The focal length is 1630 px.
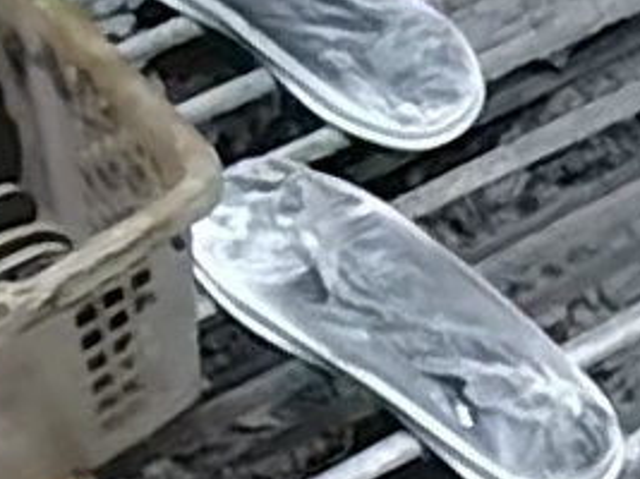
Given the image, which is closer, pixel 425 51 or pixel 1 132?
pixel 1 132

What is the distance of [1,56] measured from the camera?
77.5 cm

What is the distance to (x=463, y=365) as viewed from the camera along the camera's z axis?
2.655 feet

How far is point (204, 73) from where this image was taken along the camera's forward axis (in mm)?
1044

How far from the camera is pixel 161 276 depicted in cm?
69.6

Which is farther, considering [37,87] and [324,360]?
[324,360]

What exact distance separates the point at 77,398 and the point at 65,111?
0.444ft

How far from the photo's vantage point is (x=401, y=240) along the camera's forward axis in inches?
34.01

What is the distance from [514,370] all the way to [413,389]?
0.050 metres

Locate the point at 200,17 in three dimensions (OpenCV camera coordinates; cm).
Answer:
(-7.4, -13.8, 100.8)

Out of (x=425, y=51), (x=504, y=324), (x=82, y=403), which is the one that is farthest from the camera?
(x=425, y=51)

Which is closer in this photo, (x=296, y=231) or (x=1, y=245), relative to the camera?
(x=1, y=245)

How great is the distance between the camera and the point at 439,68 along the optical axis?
0.943m

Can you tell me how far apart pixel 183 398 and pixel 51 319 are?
137 millimetres

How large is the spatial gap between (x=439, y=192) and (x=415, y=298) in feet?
0.356

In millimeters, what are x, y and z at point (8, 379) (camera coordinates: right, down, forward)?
(-128, 57, 671)

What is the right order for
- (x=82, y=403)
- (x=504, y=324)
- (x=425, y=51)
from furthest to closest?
1. (x=425, y=51)
2. (x=504, y=324)
3. (x=82, y=403)

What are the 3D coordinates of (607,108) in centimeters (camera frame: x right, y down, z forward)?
(16.9, -7.7, 95.6)

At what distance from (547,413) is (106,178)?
0.787 feet

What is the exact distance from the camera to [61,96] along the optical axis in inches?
29.47

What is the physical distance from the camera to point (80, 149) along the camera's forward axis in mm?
769

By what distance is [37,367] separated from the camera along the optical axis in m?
0.679

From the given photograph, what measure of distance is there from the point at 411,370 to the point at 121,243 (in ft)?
0.760
